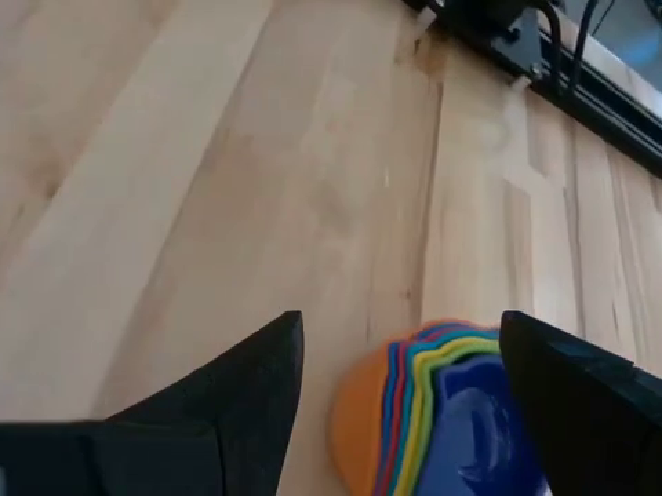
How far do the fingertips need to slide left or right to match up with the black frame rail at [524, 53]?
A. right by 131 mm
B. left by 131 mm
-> A
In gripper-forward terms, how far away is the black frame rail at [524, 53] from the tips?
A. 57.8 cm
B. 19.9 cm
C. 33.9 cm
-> C
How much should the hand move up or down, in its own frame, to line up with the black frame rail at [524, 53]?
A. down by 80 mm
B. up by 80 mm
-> B
